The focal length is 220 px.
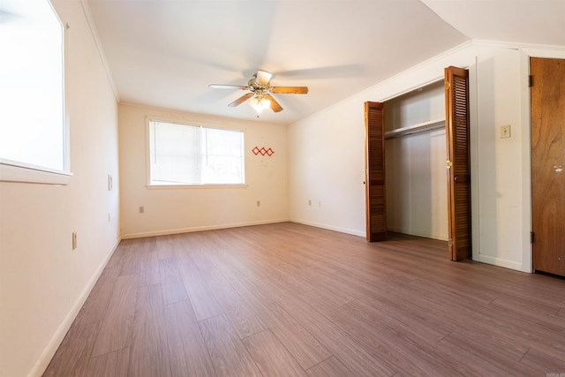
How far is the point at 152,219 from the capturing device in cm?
375

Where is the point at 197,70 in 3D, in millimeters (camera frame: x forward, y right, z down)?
(2605, -1032, -1434)

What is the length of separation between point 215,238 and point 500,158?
3.62 meters

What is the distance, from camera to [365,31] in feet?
6.59

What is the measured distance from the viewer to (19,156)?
2.99ft

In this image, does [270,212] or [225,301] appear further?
[270,212]

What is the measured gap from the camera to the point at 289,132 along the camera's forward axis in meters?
5.08

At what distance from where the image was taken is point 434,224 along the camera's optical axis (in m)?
3.14

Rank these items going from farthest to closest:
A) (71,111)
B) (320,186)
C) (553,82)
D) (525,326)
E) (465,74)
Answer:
(320,186)
(465,74)
(553,82)
(71,111)
(525,326)

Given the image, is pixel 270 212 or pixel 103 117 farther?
pixel 270 212

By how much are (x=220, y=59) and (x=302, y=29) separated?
97cm

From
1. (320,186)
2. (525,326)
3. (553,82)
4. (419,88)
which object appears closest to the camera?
(525,326)

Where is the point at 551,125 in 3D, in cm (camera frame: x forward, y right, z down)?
(177, 221, -52)

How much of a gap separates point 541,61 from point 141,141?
4997 millimetres

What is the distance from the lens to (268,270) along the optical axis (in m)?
2.08

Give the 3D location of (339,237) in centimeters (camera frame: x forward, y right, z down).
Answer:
(342, 91, 77)

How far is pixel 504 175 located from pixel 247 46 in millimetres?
2770

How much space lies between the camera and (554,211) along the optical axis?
5.81ft

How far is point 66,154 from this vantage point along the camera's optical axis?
1.33 meters

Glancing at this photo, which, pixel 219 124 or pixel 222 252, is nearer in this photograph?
pixel 222 252

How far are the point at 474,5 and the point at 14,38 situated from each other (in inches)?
113

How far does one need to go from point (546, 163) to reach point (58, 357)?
11.6 feet

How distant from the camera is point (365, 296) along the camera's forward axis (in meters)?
1.55
